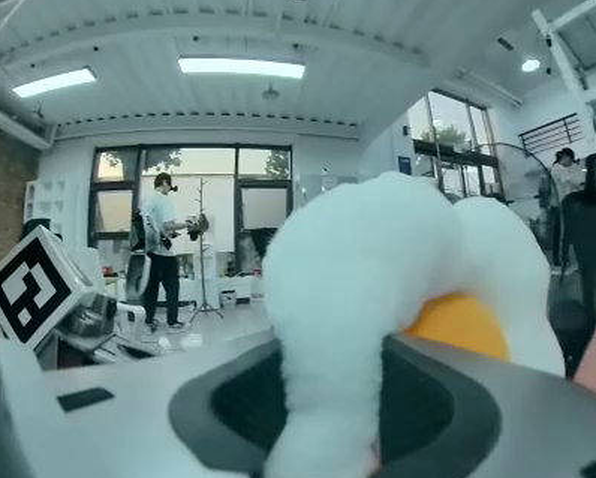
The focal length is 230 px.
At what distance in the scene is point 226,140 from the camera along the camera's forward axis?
3.727m

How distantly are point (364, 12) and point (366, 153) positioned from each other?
2681 millimetres

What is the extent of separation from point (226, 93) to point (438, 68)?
2.830m

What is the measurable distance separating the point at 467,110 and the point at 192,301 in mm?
8499

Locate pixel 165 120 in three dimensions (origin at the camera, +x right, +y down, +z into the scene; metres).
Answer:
(-2.307, -1.926, 3.349)

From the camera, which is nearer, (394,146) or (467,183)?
(394,146)

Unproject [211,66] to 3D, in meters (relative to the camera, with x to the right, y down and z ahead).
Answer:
(-0.908, -1.650, 1.840)

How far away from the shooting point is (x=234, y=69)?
191.3 centimetres

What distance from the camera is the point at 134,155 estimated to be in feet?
11.701

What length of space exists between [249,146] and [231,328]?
303.4 cm

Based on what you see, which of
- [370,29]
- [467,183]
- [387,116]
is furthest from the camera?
[467,183]

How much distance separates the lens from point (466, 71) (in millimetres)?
4012

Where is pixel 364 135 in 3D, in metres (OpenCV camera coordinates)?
(1.229, -1.965, 3.880)

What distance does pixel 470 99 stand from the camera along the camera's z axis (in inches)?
196.14

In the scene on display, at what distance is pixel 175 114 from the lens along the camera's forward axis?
11.043 feet

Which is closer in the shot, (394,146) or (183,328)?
(183,328)

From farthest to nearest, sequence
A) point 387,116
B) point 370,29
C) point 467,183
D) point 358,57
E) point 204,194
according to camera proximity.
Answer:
point 467,183
point 204,194
point 387,116
point 358,57
point 370,29

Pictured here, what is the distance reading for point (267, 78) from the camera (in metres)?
2.583

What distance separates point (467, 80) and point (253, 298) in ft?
24.900

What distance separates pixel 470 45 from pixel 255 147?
3.571 metres

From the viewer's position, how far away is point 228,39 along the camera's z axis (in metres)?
1.875

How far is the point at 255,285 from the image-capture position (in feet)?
10.290
